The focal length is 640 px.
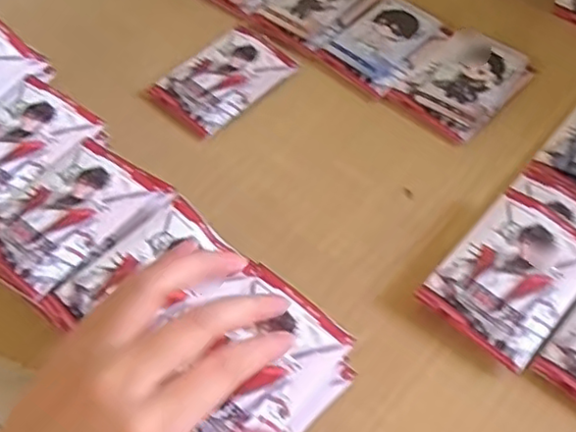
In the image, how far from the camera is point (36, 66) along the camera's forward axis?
475 millimetres

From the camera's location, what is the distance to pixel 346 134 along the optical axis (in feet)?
1.608

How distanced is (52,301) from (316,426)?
16.7 centimetres

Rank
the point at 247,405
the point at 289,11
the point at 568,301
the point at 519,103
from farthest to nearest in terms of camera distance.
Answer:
the point at 289,11 → the point at 519,103 → the point at 568,301 → the point at 247,405

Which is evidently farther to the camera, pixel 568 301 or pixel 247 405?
pixel 568 301

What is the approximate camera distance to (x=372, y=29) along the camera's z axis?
1.746 feet

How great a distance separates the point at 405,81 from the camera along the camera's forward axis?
0.514m

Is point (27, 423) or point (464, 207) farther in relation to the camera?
point (464, 207)

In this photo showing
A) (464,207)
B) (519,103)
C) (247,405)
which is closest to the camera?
(247,405)

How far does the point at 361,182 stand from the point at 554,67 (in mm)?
204

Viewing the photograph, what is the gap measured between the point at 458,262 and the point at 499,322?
0.146ft

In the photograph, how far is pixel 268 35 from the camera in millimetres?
546

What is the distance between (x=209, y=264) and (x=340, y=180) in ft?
0.689

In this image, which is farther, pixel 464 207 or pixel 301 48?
pixel 301 48

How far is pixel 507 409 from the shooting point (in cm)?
36.7

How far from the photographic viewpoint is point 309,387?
0.348 metres

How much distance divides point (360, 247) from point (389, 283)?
3.2 cm

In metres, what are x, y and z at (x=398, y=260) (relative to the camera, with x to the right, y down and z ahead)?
(0.075, 0.030, 0.432)

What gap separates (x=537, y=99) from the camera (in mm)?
502

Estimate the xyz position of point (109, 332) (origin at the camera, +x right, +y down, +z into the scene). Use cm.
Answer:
(-7.1, 4.7, 25.6)

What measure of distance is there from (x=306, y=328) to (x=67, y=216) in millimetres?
164

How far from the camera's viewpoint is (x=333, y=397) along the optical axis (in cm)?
37.2

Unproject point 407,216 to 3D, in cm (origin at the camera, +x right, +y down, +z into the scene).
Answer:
(8.4, 0.0, 44.9)
